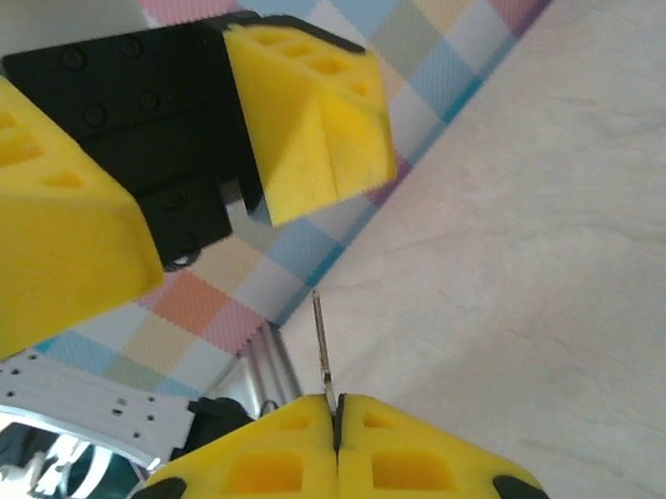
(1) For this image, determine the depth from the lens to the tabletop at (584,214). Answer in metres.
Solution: 0.450 metres
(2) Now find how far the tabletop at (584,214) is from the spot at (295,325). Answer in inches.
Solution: 16.9 inches
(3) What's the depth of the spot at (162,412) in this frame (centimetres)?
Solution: 45.5 centimetres
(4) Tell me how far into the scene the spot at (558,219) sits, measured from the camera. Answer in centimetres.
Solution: 46.9 centimetres
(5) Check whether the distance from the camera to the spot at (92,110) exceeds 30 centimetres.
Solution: no
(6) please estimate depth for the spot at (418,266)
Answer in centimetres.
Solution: 59.3 centimetres
